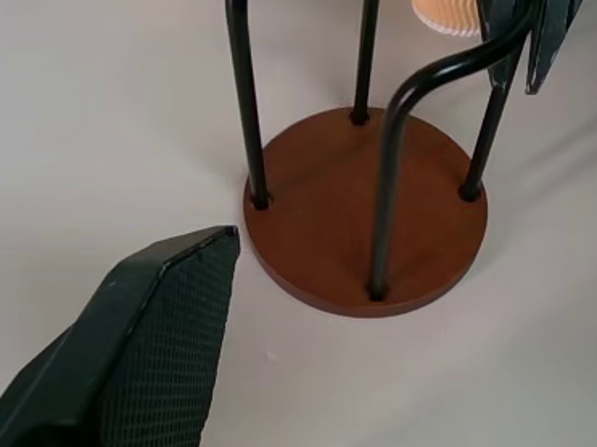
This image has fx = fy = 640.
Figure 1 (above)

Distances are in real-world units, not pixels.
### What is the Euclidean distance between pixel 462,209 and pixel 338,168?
Just about 5.8 centimeters.

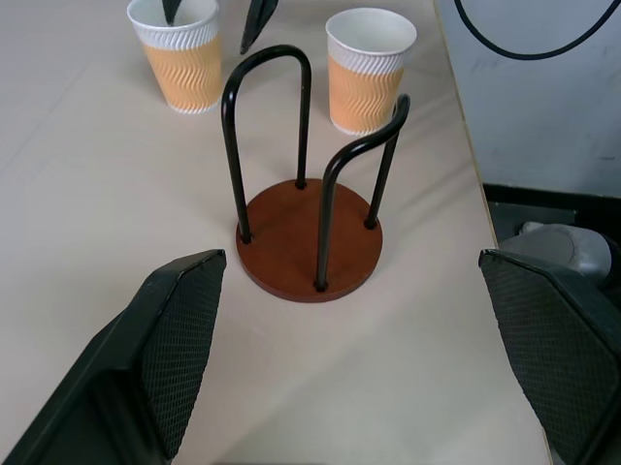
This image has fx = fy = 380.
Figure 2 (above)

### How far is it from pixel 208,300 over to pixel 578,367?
Around 7.6 centimeters.

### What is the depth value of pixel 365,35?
It's 32.4 centimeters away.

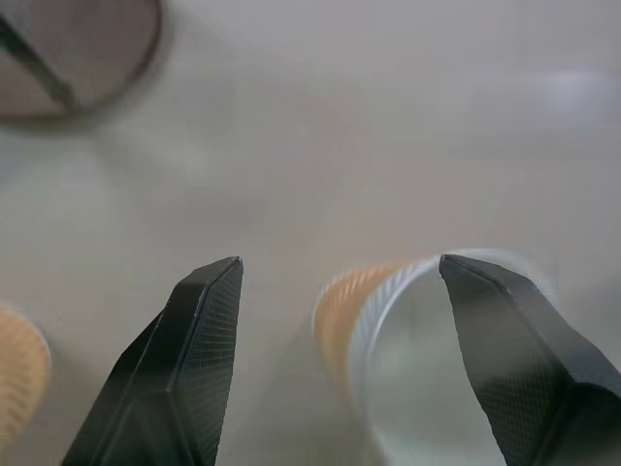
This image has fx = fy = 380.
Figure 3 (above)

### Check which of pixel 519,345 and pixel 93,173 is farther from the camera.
Probably pixel 93,173.

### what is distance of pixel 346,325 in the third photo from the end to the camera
Approximately 25.3 centimeters.

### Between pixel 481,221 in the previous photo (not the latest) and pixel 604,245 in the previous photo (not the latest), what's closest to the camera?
Pixel 481,221 in the previous photo (not the latest) is nearer the lens.

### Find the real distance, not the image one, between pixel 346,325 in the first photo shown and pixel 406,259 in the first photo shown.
It comes to 3.6 centimeters.

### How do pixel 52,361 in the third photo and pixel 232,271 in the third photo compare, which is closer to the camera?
pixel 232,271 in the third photo

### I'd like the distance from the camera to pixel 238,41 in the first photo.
Depth: 19.1 centimeters.

